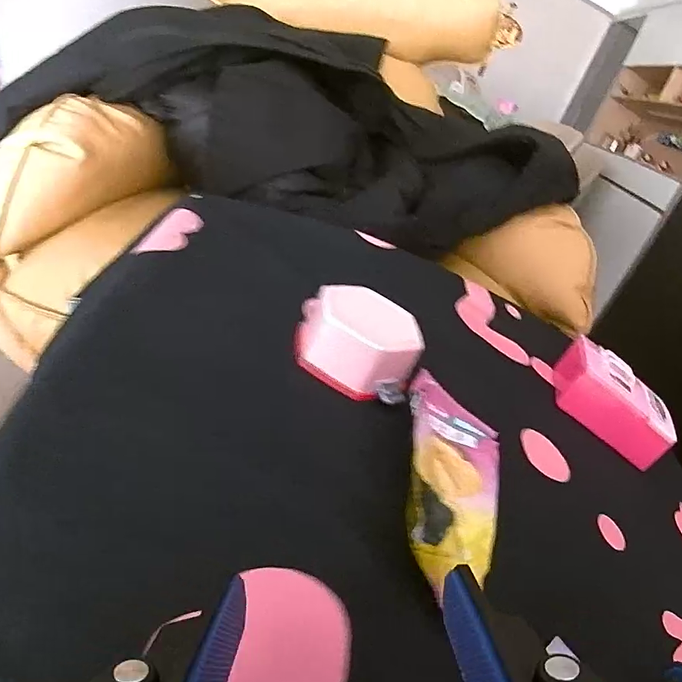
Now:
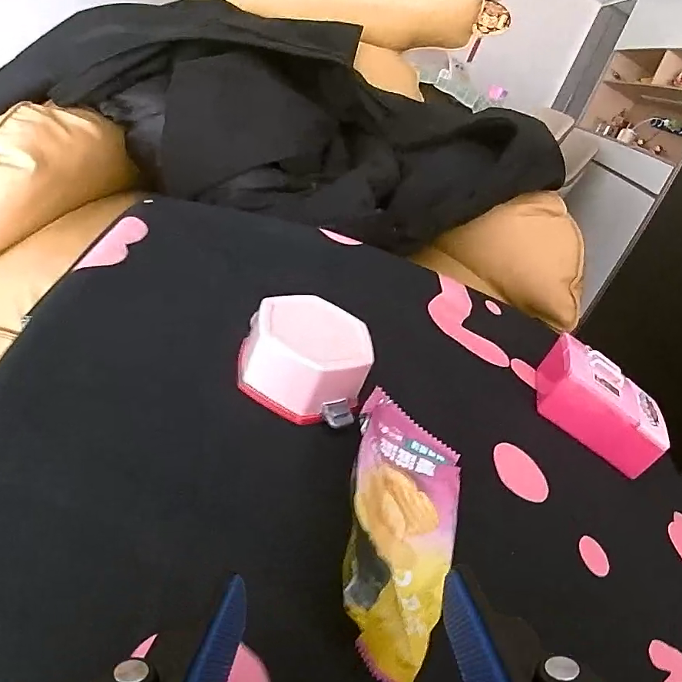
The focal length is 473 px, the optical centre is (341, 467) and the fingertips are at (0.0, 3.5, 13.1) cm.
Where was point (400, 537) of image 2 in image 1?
[451, 497]
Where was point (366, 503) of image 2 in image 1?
[424, 464]
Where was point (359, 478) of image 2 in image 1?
[416, 442]
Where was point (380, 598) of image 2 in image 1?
[445, 537]
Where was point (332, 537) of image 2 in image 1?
[394, 494]
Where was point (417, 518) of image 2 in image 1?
[464, 482]
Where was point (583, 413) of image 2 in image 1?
[598, 407]
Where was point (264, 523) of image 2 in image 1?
[334, 479]
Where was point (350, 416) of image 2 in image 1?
[401, 395]
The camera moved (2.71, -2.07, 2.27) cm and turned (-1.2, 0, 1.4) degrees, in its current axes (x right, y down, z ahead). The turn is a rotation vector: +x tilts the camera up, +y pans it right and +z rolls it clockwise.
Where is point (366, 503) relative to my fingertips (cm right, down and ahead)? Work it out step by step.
In image 1: (424, 464)
Lens distortion: small
Corrected for the turn = (424, 464) rotated by (1.2, 0, -1.4) degrees = (424, 452)
Parallax in x = 424 - 366 = 58 px
Pixels from centre = 424 - 341 = 83 px
Depth = (focal length * move right - pixels from centre * move ahead) / parallax = (473 * 2.71 - 83 * 2.27) / 58 = (1281.83 - 188.41) / 58 = 1093.42 / 58 = 18.9 cm
Right of the camera = (x - centre x) * depth / focal length = (366 - 341) * 18.9 / 473 = 1.0 cm
Down from the camera = (y - centre y) * depth / focal length = (503 - 467) * 18.9 / 473 = 1.4 cm
From the fingertips = (right, down, depth) - fingertips = (1.0, 1.4, 18.9) - (0.0, 3.5, 13.1) = (1.0, -2.1, 5.8) cm
Would the fingertips close on that exact spot? no
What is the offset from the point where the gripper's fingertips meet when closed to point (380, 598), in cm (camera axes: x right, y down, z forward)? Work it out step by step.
In image 1: (445, 537)
Lens distortion: small
Corrected for the turn = (445, 537) rotated by (1.2, 0, -1.4) degrees = (446, 524)
Parallax in y = 524 - 598 = -74 px
Pixels from centre = 524 - 467 = 57 px
Depth = (focal length * move down - pixels from centre * move ahead) / parallax = (473 * (-2.07) - 57 * 2.27) / (-74) = (-979.11 - 129.39) / (-74) = -1108.5 / (-74) = 15.0 cm
Right of the camera ~ 1.3 cm
Down from the camera ~ 4.3 cm
From the fingertips = (right, down, depth) - fingertips = (1.3, 4.3, 15.0) - (0.0, 3.5, 13.1) = (1.3, 0.8, 1.9) cm
Would the fingertips close on that exact spot? no
